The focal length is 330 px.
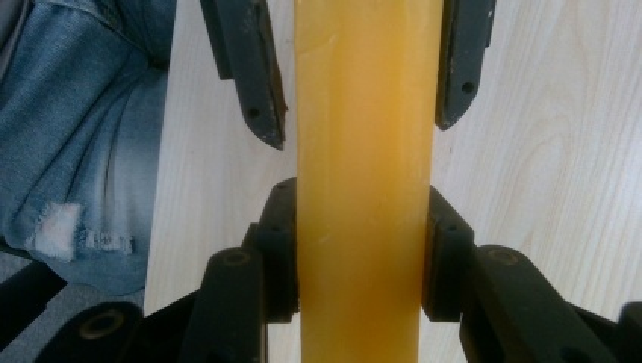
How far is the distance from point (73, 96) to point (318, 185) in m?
0.238

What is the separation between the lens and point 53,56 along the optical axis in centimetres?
21.2

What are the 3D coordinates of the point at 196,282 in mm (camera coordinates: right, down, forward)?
(-91, 74, 239)

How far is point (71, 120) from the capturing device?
225mm

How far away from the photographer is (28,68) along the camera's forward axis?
210mm

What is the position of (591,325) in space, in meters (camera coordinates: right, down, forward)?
(0.049, 0.026, 0.059)

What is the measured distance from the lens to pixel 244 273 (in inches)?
2.52

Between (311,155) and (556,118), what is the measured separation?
0.231 meters

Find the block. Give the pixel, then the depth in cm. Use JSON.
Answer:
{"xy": [364, 150], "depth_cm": 6.4}

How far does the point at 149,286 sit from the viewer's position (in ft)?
0.767

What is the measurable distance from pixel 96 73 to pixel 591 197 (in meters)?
0.366

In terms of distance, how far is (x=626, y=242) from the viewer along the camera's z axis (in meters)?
0.248

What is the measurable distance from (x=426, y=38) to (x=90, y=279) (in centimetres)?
28.1

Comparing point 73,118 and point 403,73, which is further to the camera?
point 73,118

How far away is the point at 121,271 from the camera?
0.242 meters

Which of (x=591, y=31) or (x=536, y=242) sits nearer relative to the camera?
(x=591, y=31)

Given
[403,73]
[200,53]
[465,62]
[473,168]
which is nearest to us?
[403,73]

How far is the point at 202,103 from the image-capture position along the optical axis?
0.213m
